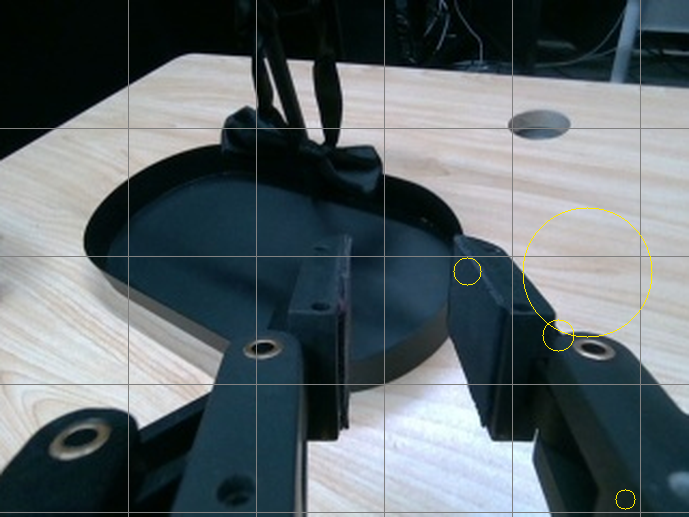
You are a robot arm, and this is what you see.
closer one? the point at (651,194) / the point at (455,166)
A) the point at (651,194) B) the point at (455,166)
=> A
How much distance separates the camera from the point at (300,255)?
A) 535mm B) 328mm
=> B
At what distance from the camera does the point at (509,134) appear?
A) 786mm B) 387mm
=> B
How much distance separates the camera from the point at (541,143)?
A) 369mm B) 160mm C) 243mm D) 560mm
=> A
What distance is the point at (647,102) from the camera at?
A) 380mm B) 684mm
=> A
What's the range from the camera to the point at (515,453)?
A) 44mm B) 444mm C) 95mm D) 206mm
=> D
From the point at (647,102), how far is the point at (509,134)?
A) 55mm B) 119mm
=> B
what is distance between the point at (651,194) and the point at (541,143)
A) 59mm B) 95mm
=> B
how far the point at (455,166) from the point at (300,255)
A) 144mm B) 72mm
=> A
